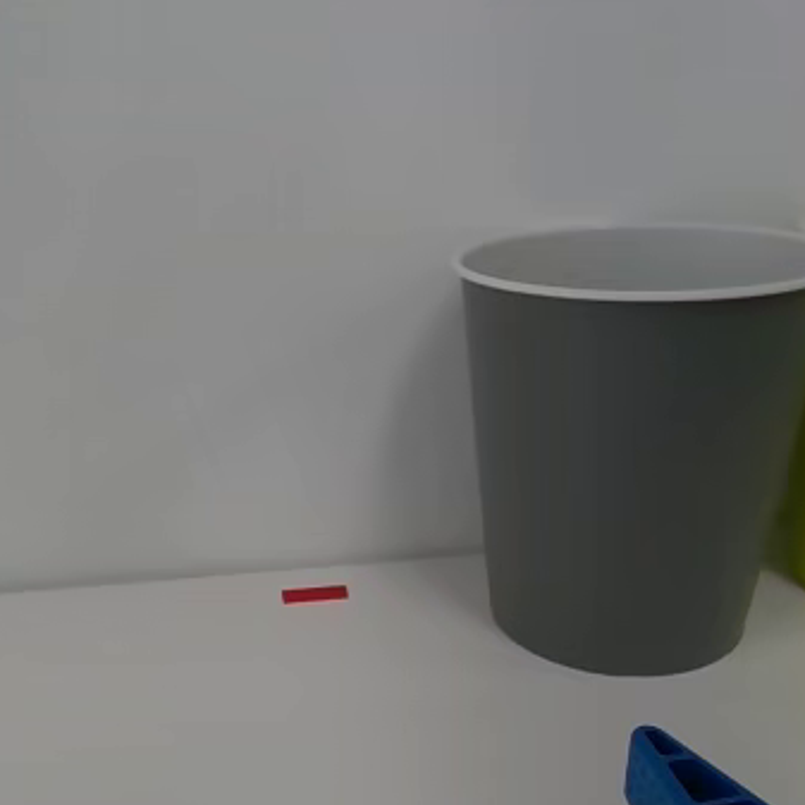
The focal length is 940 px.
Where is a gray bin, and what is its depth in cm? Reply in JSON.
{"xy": [636, 447], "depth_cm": 45.9}
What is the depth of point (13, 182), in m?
0.564
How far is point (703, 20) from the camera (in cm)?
57.1
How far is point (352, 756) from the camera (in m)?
0.482
